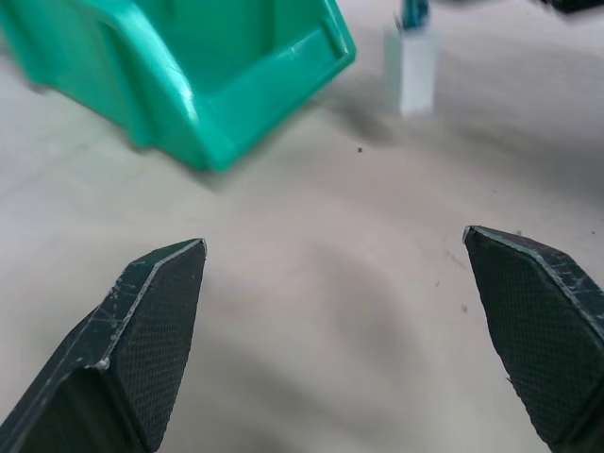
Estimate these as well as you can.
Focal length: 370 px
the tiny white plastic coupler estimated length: 4 cm
